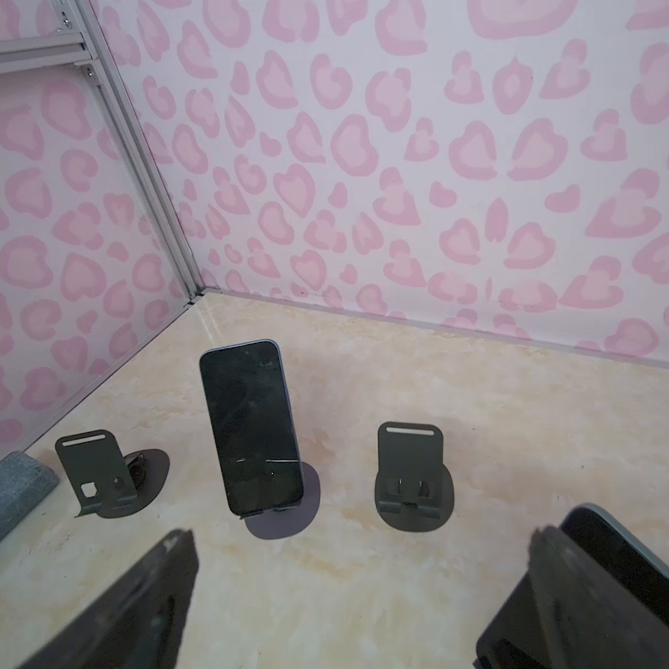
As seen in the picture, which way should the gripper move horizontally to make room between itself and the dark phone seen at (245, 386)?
Right.

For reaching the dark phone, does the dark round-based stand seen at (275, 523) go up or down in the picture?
Up.

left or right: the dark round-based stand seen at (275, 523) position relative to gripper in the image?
Left.

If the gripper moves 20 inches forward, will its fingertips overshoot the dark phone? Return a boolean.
True

